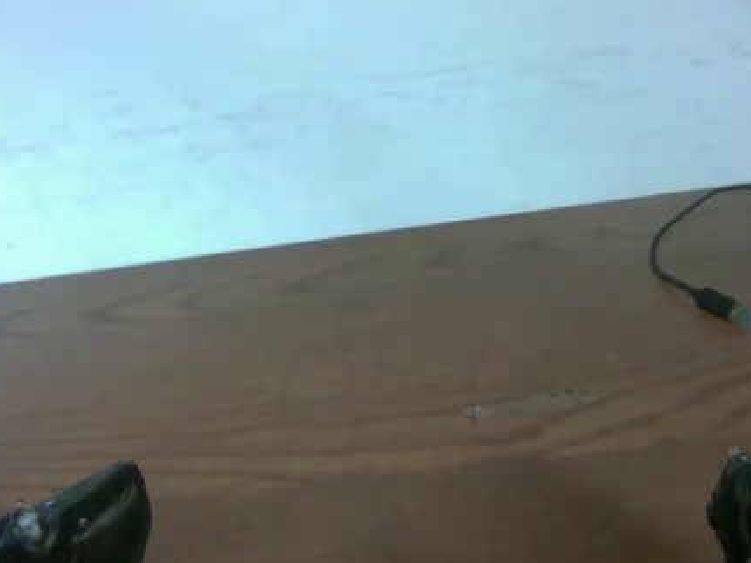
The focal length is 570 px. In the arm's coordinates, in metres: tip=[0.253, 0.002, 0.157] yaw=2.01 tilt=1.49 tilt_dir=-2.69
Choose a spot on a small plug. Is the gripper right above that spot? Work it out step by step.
Small plug: pixel (717, 304)
Where the gripper would land: below the image
Offset right in the image ≈ 0.193 m
Offset up in the image ≈ 0.297 m
Image right, in the arm's axes = (cos(yaw), sin(yaw)) = (cos(2.01), sin(2.01)) = (-0.425, 0.905)
Image up, in the arm's axes = (-sin(yaw), cos(yaw)) = (-0.905, -0.425)
Move = offset right · image right + offset up · image up = 0.193 · (-0.425, 0.905) + 0.297 · (-0.905, -0.425) = (-0.351, 0.048) m
New position = tip + move = (0.253, 0.002) + (-0.351, 0.048) = (-0.098, 0.050) m
Length of the move = √((-0.351)² + 0.048²) = 0.354 m
Lined up (within 0.02 m)? 0.354 ≥ 0.02, so no
